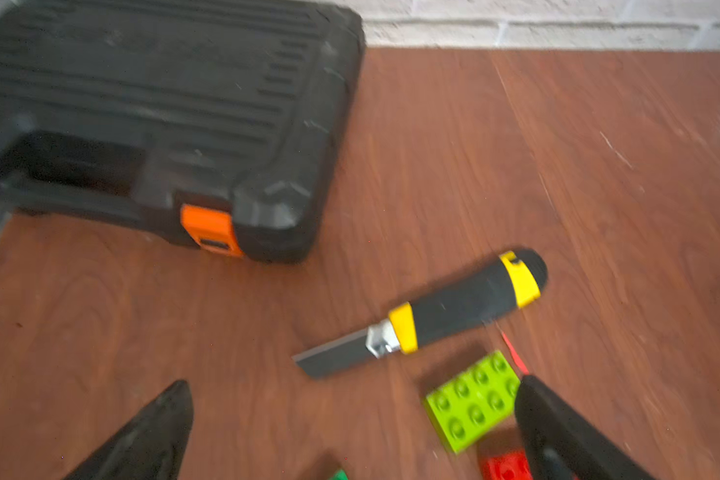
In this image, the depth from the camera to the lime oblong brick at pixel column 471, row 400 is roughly 22 cm.
